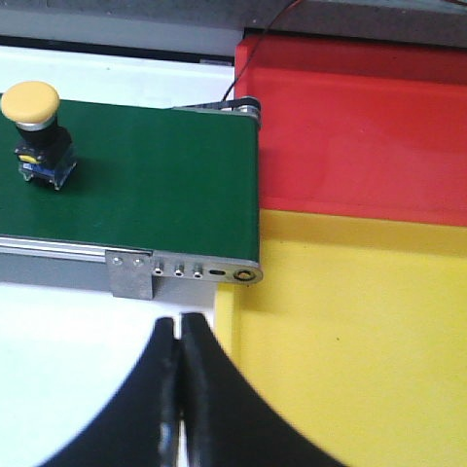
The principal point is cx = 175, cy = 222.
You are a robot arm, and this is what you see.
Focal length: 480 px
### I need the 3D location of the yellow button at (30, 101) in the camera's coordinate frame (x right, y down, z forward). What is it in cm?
(-9.3, -7.8, 31.0)

